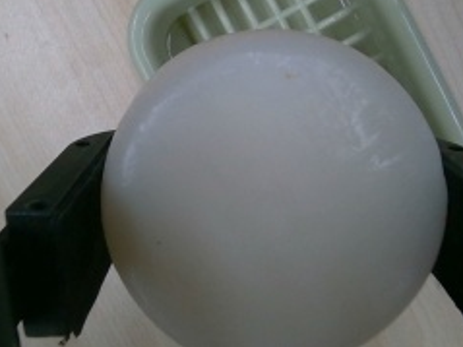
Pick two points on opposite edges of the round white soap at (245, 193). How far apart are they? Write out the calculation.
Actual size ≈ 6.3 cm
Endpoints: (103, 193), (444, 193)
Size in pixels = 444 − 103 = 341 px
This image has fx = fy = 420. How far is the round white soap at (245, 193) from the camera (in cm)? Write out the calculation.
Depth = focal length × actual size / size in pixels = 420 × 6.3 / 341 = 7.8 cm
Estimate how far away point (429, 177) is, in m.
0.076
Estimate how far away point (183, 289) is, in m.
0.075
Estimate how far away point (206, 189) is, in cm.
7.2
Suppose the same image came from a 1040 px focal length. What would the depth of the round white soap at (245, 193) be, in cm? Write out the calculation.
Depth = focal length × actual size / size in pixels = 1040 × 6.3 / 341 = 19.2 cm
